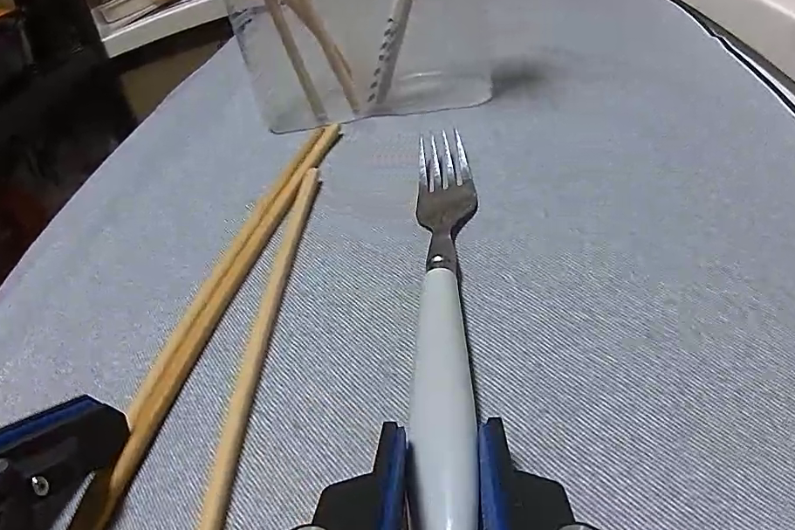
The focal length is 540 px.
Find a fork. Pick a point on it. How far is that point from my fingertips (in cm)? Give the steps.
Where the fingertips would meet: pixel (445, 456), depth ≈ 12.9 cm
Fork: pixel (442, 507), depth ≈ 11.1 cm
Forward = object depth − fingertip depth = 11.1 − 12.9 = -1.8 cm
Right of the fingertips ≈ -0.1 cm
Down from the fingertips ≈ 0.7 cm
Distance = √(forward² + right² + down²) = √((-1.8)² + (-0.1)² + 0.7²) = 1.9 cm
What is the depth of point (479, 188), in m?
0.223
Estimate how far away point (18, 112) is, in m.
0.552
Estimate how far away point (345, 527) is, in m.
0.083
